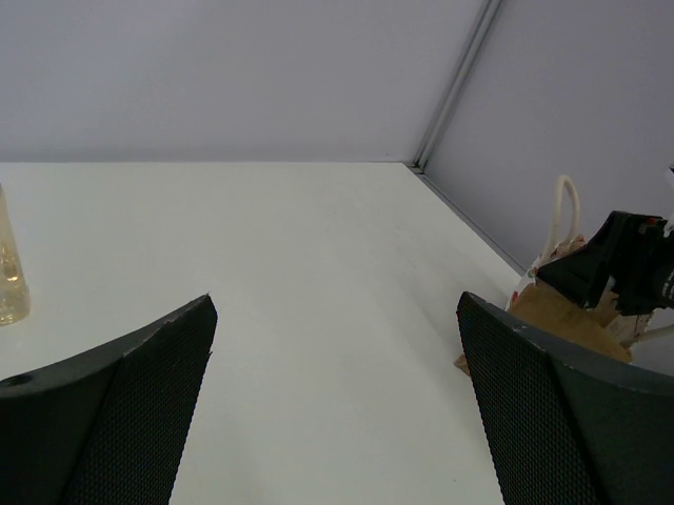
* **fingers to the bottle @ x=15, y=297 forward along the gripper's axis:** 143 mm
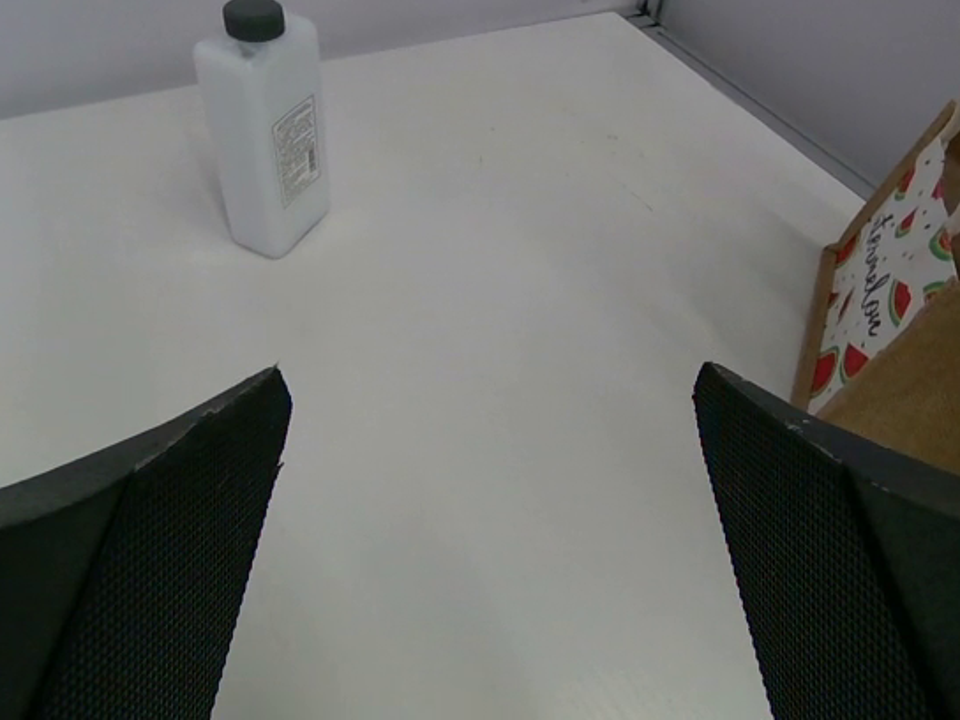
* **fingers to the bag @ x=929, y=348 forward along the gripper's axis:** 146 mm
